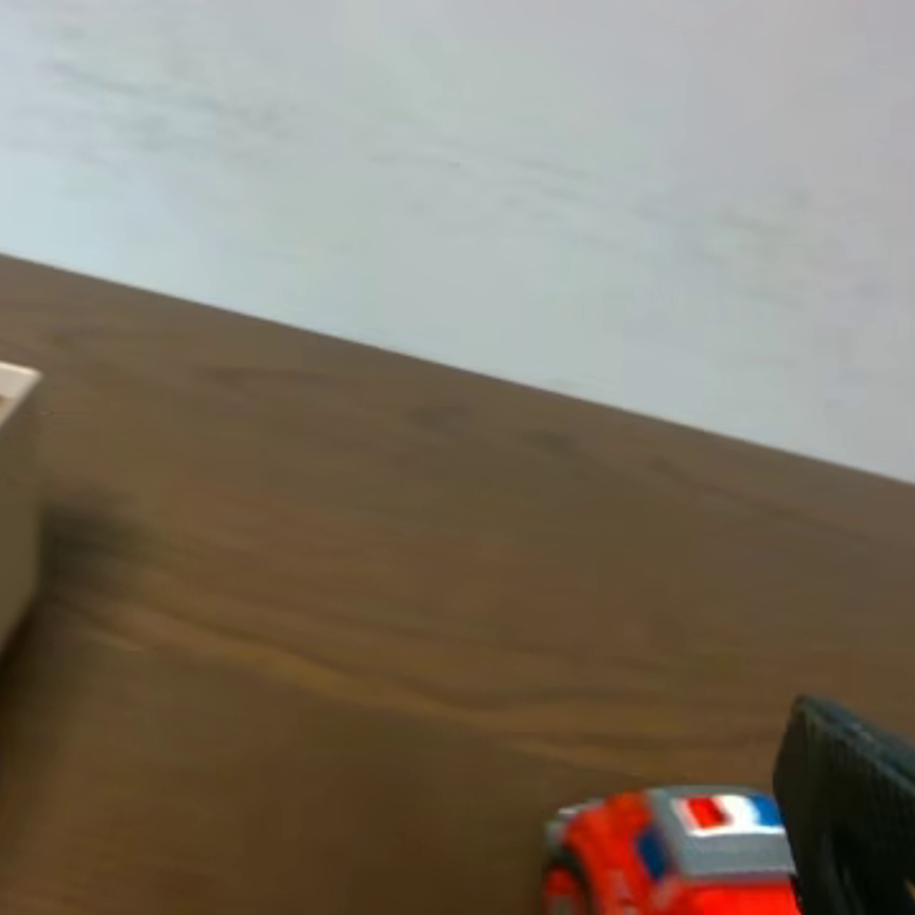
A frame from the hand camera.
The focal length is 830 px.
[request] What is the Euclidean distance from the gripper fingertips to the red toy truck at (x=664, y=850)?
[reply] about 16.7 centimeters
